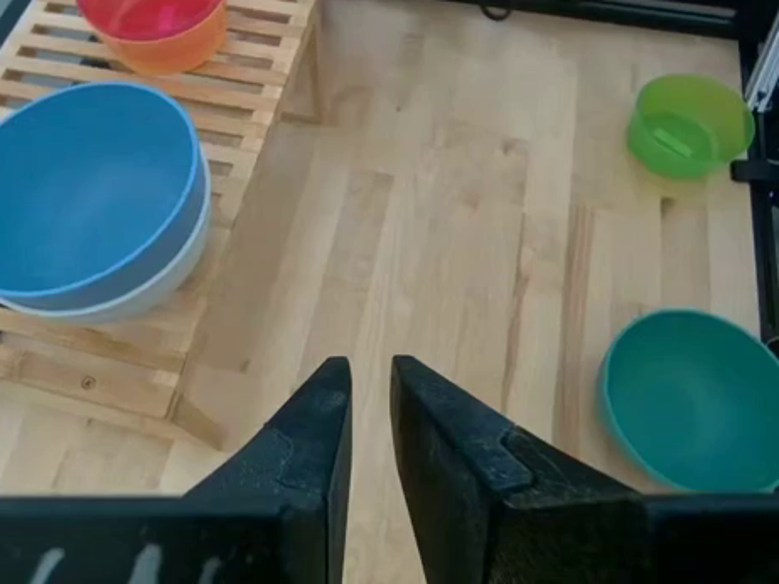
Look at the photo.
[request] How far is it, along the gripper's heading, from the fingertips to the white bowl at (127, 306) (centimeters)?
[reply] 18.3 cm.
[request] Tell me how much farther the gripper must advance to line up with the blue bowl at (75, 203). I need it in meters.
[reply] 0.258 m.
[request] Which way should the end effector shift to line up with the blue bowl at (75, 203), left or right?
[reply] Left.
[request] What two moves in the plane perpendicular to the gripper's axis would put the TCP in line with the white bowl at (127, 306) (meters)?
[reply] Left by 0.120 m, down by 0.059 m.
